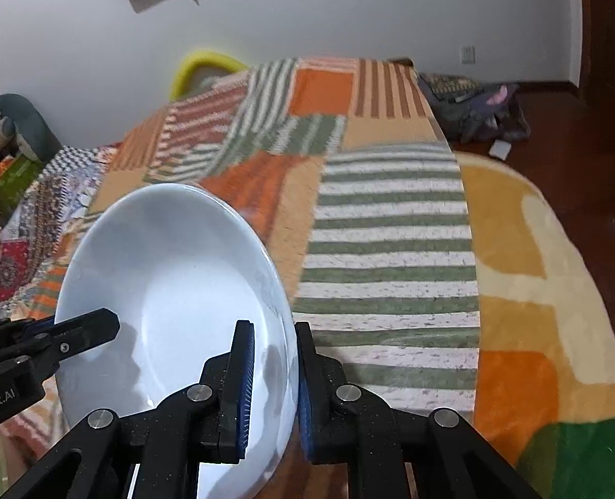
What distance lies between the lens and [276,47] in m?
1.191

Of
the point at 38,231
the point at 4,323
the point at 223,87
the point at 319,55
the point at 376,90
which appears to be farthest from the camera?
the point at 319,55

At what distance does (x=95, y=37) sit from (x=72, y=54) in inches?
6.01

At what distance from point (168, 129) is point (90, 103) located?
1055 millimetres

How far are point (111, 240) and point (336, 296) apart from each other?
0.151 m

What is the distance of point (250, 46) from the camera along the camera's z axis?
1.168 metres

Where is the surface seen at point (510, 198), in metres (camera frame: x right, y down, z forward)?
(0.187, -0.047, 0.246)

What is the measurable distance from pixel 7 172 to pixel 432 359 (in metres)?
1.748

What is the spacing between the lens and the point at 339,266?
0.786 ft

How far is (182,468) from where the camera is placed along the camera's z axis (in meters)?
0.049

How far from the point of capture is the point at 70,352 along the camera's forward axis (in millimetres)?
119

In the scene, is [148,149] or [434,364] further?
[148,149]

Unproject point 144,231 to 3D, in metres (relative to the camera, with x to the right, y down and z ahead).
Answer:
(-0.084, -0.010, 0.150)

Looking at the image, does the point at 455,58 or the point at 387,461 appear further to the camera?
the point at 455,58

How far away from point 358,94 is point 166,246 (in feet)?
1.564

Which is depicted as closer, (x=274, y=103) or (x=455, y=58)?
(x=274, y=103)

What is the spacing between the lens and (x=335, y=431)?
0.070m

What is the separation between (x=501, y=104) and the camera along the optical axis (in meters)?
1.007

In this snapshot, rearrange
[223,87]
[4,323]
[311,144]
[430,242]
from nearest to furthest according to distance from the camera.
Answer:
[4,323], [430,242], [311,144], [223,87]

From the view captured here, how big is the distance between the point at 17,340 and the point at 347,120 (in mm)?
463

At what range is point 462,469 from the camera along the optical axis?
0.163 feet

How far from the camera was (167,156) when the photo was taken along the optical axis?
0.588 meters

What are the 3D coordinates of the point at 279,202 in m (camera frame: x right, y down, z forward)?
(-0.026, -0.043, 0.291)
